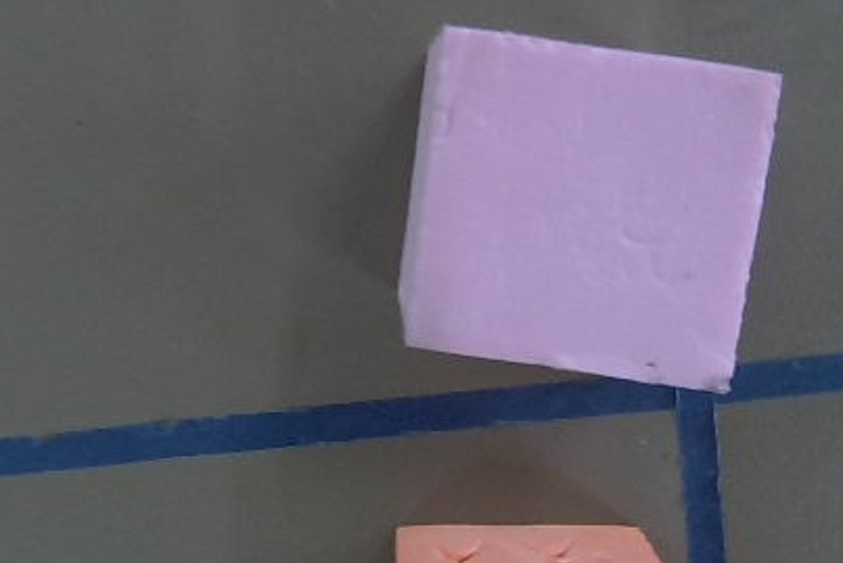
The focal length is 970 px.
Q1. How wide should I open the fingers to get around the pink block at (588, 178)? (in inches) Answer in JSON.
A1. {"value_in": 2.5}

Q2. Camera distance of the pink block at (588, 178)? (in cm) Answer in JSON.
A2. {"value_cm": 17.6}

